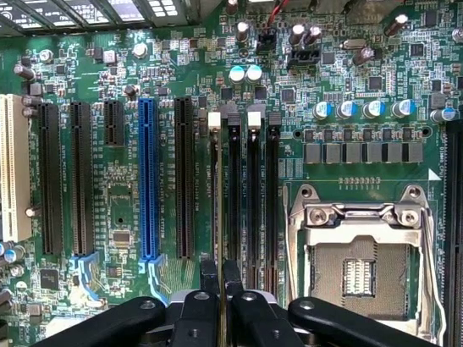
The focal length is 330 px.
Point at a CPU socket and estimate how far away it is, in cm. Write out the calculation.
Position in the image: (356, 266)
Endpoints: (288, 263), (434, 263)
Span in pixels = 434 − 288 = 146 px
Physical span ≈ 7.5 cm
Depth = focal length × physical span / span in pixels = 330 × 7.5 / 146 = 17.0 cm
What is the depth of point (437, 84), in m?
0.173
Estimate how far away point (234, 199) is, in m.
0.187
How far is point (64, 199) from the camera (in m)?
0.202
